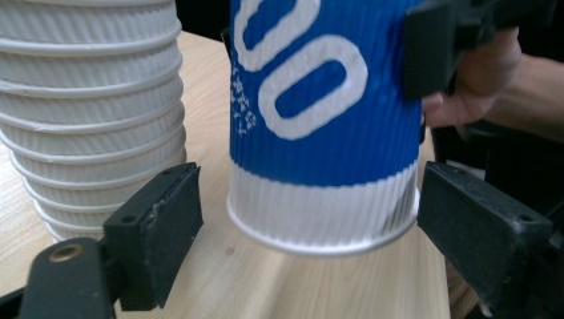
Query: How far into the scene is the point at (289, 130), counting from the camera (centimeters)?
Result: 8.2 centimeters.
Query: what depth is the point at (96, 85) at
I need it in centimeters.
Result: 10.2 centimeters.
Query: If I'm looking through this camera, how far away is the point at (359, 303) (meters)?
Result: 0.186 meters.
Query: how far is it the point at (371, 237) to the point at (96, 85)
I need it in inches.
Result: 4.3 inches.
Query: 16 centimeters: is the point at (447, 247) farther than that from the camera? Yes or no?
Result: No.
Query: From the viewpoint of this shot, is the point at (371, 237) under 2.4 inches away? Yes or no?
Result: No.
